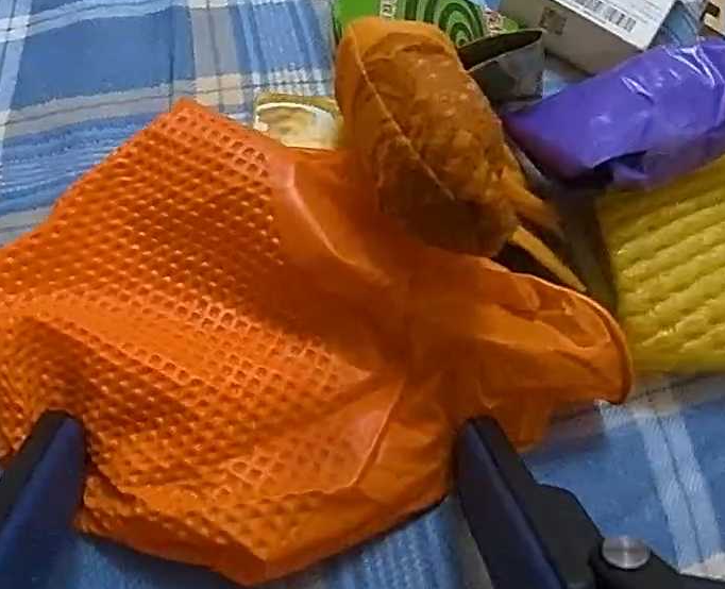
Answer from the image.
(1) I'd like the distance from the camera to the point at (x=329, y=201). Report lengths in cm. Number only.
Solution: 11.4
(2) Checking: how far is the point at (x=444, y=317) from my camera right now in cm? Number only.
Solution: 11.5
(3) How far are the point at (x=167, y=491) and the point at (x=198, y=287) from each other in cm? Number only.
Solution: 3.7
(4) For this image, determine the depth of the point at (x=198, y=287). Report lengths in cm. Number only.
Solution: 11.5
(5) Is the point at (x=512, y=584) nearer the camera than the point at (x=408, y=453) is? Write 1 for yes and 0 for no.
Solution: 1
